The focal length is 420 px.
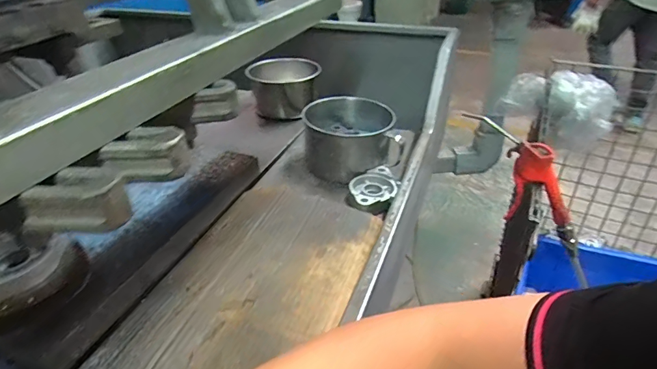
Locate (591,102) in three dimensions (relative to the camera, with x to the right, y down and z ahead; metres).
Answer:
(0.572, -0.177, 0.906)

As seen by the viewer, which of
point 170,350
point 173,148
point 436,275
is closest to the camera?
point 173,148

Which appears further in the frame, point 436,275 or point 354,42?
point 436,275

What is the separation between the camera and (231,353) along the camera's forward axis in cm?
36.8

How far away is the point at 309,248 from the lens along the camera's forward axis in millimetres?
471

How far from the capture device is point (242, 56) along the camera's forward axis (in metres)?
0.41

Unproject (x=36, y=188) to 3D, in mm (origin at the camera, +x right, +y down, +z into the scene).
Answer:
(-157, 2, 224)

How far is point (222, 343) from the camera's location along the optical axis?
375 mm

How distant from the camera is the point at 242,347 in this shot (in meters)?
0.37

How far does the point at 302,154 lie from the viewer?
669 mm

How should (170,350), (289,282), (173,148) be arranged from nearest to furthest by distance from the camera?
(173,148), (170,350), (289,282)

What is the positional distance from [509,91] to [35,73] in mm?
961

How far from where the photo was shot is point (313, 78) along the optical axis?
0.80m

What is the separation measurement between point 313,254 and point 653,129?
1.21 meters

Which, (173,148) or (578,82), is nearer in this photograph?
(173,148)

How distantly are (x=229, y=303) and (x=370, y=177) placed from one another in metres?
0.28

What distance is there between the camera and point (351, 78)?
1.07m

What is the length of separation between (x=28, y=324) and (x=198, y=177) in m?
0.25

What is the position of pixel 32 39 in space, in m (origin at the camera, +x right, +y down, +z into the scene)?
(-0.341, -0.168, 0.481)

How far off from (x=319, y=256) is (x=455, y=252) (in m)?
1.39

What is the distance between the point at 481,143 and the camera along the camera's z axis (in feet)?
3.64

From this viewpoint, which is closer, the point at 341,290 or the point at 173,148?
the point at 173,148

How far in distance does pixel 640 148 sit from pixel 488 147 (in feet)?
1.67
